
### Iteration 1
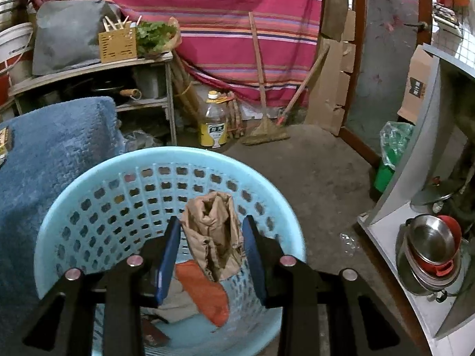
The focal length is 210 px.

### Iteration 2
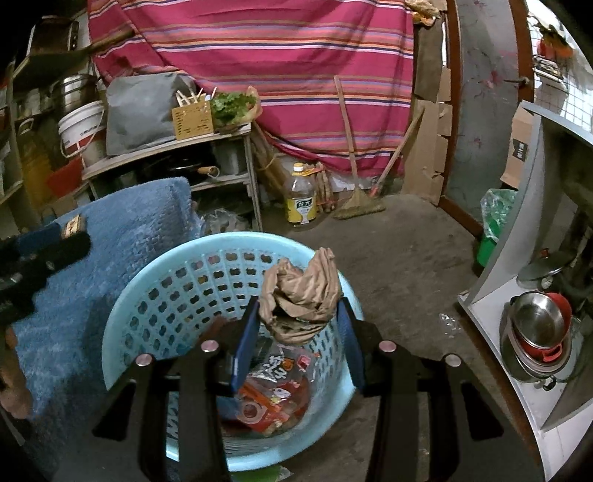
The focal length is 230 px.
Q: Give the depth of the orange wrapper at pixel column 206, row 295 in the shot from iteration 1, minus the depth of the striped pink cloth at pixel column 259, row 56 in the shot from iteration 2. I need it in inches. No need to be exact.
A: -20in
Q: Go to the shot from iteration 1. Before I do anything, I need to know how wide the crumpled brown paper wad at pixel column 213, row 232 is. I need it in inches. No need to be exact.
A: 1in
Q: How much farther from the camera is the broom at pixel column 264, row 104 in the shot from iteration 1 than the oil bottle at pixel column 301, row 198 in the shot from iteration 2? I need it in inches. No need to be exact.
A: 8in
